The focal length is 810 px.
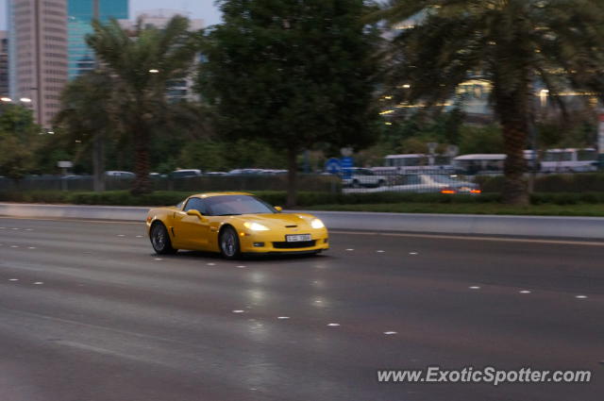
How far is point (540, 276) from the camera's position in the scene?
12.0 metres

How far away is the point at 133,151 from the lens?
4100 centimetres

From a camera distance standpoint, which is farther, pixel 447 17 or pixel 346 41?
pixel 346 41

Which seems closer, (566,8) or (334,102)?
(566,8)

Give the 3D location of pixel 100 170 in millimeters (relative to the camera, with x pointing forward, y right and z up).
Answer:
(41844, -10439, 1565)

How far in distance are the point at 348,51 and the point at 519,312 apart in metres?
22.4

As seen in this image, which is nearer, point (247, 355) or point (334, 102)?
point (247, 355)

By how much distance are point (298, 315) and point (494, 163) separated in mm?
38716

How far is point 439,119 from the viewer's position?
93.4 ft

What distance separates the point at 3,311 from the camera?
1004 centimetres

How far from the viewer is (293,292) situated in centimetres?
1099

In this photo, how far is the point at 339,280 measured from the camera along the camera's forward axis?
12.1 metres

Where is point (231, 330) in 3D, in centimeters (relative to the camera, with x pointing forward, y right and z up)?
(841, -73, -136)

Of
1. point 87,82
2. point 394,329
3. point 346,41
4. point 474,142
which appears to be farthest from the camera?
point 474,142

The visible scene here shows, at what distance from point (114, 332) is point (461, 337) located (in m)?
3.55

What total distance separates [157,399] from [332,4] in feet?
83.4

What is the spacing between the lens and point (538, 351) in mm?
7035

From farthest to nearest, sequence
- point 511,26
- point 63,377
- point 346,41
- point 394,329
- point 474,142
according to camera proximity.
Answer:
point 474,142, point 346,41, point 511,26, point 394,329, point 63,377

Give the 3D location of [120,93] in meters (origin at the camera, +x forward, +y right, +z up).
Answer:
(35.69, -8.03, 4.71)

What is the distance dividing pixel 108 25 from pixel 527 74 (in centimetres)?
2164

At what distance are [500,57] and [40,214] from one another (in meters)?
23.7

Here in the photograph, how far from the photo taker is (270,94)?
3028cm

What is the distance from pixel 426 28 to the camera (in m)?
25.4
